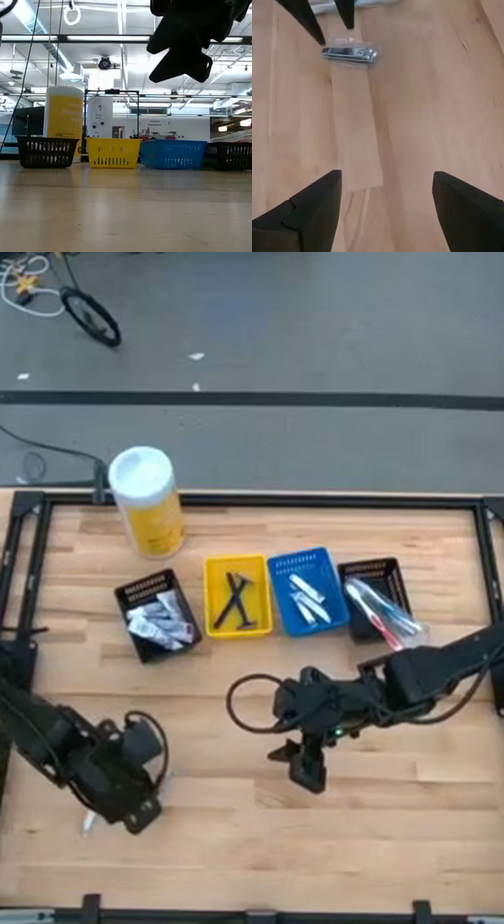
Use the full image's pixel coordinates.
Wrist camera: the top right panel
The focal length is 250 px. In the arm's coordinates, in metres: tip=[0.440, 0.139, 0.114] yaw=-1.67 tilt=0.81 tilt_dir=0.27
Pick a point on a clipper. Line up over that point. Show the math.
Clipper: at (349, 54)
Going straight down, the gripper lands at: (430, 207)
Error right in the image ≈ -0.078 m
Error up in the image ≈ 0.179 m
Image right, in the arm's axes = (cos(yaw), sin(yaw)) = (cos(-1.67), sin(-1.67)) = (-0.099, -0.995)
Image up, in the arm's axes = (-sin(yaw), cos(yaw)) = (0.995, -0.099)
Move = error right × image right + error up × image up = -0.078 × (-0.099, -0.995) + 0.179 × (0.995, -0.099) = (0.186, 0.060) m
Goal = tip + move = (0.440, 0.139) + (0.186, 0.060) = (0.626, 0.199) m
Distance to move = √(0.186² + 0.060²) = 0.195 m
Already lined up (within 0.02 m)? 0.195 ≥ 0.02, so no
